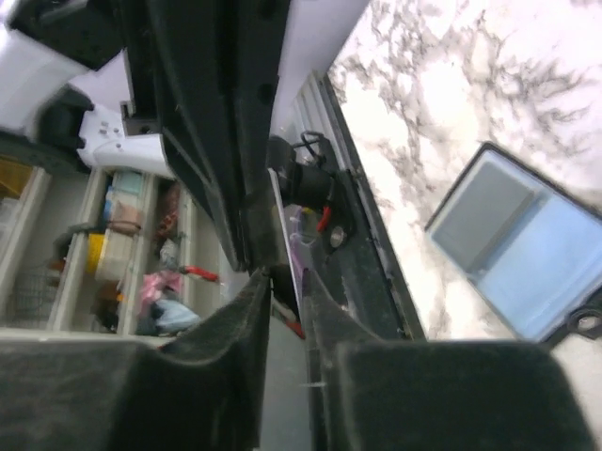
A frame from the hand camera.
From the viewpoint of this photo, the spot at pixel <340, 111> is 0.60 m away.
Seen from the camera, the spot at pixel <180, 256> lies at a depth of 2.44 m.
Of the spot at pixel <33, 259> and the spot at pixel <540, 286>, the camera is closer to the spot at pixel <540, 286>.
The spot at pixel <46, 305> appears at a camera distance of 1.96 m.
